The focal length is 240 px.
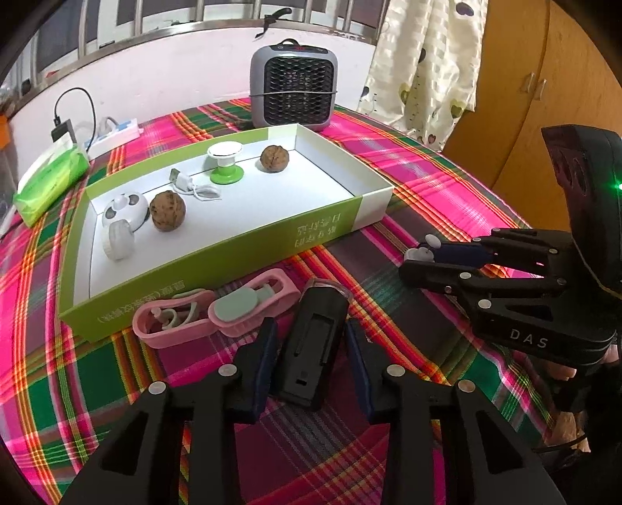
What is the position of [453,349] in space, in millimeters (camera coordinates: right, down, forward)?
(93, 56, 129)

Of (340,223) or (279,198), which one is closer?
(340,223)

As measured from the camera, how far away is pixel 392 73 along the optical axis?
54.6cm

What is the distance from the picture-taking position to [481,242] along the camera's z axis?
5.47 inches

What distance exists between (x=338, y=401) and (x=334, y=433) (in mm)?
17

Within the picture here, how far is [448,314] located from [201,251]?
0.160m

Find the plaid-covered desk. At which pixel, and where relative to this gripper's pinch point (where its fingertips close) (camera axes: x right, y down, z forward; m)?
(428, 163), offset (0.176, -0.185, 0.175)

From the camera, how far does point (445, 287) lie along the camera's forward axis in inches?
4.91

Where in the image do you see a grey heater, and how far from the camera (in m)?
[294, 89], 0.246 m

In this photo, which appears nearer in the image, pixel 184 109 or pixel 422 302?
pixel 422 302

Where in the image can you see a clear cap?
(313,342)

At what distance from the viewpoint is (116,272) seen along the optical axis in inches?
5.17

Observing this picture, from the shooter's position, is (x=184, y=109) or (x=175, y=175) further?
(x=184, y=109)

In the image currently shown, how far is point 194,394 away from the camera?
6.6 cm

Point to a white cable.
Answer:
(191, 185)

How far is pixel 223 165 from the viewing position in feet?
0.636

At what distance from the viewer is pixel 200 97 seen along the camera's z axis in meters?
0.414

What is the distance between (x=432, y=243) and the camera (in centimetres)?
14.4

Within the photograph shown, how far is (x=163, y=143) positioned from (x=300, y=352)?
1.144 feet

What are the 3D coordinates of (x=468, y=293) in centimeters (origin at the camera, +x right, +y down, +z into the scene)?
(8.4, 1.6, 10.7)

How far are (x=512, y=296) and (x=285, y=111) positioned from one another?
311 millimetres

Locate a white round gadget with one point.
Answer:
(124, 216)
